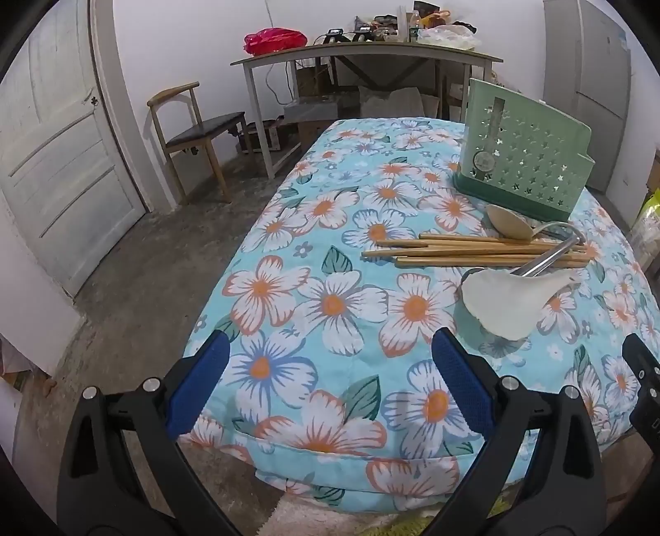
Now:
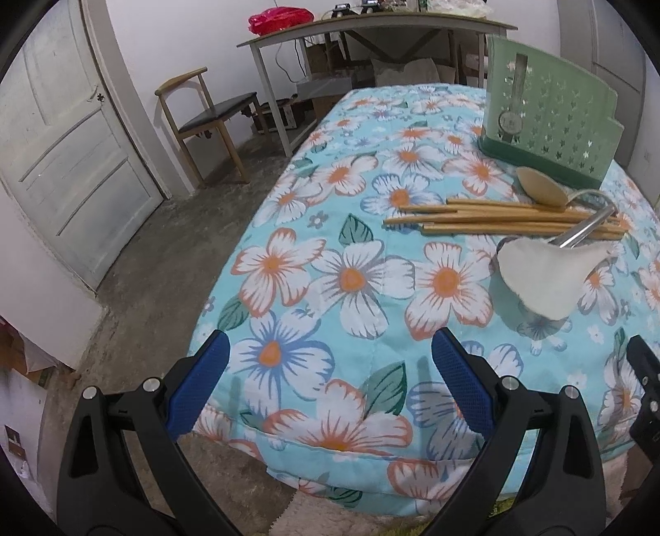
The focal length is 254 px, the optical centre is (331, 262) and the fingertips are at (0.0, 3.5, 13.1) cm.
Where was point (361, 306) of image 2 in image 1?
[341, 327]
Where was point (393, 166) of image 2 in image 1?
[372, 202]
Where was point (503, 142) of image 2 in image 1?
[477, 179]
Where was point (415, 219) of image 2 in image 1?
[390, 252]
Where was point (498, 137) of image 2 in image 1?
[472, 175]
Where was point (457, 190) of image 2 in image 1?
[429, 226]
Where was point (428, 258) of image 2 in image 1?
[400, 287]
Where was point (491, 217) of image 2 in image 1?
[459, 250]
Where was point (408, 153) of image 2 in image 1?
[387, 190]
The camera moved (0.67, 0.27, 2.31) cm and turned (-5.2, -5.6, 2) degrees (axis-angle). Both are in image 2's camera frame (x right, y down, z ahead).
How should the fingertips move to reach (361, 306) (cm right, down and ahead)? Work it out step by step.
Same point in image 1: (341, 327)
Lens distortion: small
With the camera's turn undone = (341, 327) rotated by (5.2, 5.6, -2) degrees = (367, 303)
Parallax in x = 367 − 361 = 6 px, too small to triangulate
Estimated depth ≈ 14.9 cm
Right of the camera = (x − centre x) × depth / focal length = (361 − 331) × 14.9 / 254 = 1.8 cm
Down from the camera = (y − centre y) × depth / focal length = (306 − 262) × 14.9 / 254 = 2.6 cm
From the fingertips = (right, down, depth) − fingertips = (1.8, 2.6, 14.9) − (0.0, 3.5, 13.1) = (1.8, -0.9, 1.8) cm
Between the fingers? no
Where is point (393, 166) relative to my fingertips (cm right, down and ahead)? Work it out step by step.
Same point in image 1: (372, 202)
Lens distortion: small
With the camera's turn undone = (372, 202) rotated by (5.2, 5.6, -2) degrees = (397, 174)
Parallax in y = 174 − 166 = 8 px, too small to triangulate
Estimated depth ≈ 22.0 cm
Right of the camera ≈ 5.8 cm
Down from the camera ≈ -9.0 cm
From the fingertips = (right, down, depth) − fingertips = (5.8, -9.0, 22.0) − (0.0, 3.5, 13.1) = (5.8, -12.5, 8.9) cm
Between the fingers? no
